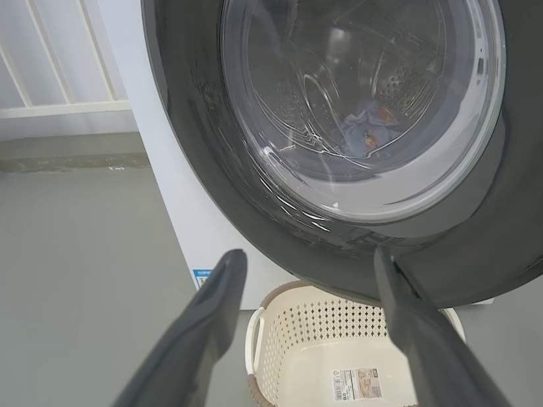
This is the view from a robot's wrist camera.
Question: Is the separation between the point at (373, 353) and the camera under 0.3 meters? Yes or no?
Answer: no

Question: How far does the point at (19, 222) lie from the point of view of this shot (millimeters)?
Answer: It's 1066 millimeters away.

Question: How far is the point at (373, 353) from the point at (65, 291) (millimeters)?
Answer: ~678 millimeters

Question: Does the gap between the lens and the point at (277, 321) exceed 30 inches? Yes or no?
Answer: no

